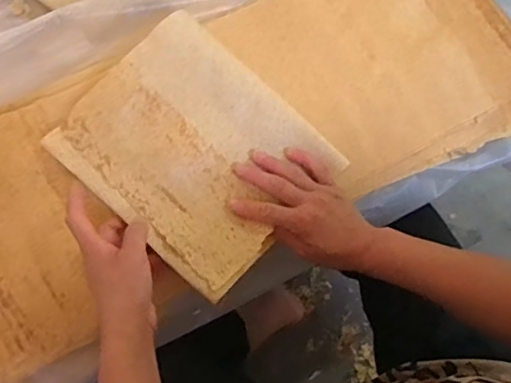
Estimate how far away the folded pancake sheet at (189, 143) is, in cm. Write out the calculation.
Edges: (96, 82), (269, 246)
True size ≈ 26.3 cm
Size in pixels = sqrt((269 - 96)^2 + (246 - 82)^2) = 238 px
Focal length ≈ 540 px
Depth = focal length * true size / size in pixels = 540 * 26.3 / 238 = 59.7 cm
